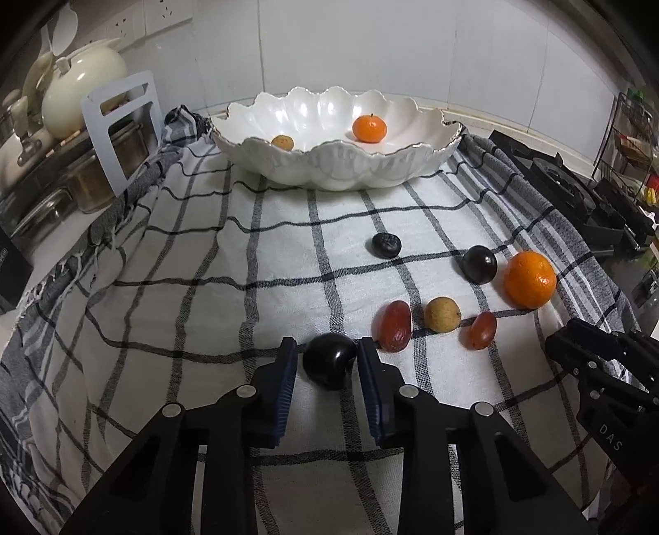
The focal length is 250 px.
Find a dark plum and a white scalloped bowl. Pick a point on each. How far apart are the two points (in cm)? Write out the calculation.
Dark plum: pixel (329, 360), depth ~ 11.4 cm
White scalloped bowl: pixel (342, 168), depth ~ 17.6 cm
Gap across the image ~ 12.0 cm
Depth gap = 17.6 - 11.4 = 6.2 cm
Total distance = sqrt(gap across the image**2 + depth gap**2) = sqrt(12.0**2 + 6.2**2) = 13.5 cm
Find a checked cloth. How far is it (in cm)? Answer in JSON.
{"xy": [206, 255], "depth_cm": 18.7}
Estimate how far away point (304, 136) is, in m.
0.31
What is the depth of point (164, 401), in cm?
11.5
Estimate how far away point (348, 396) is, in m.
0.12
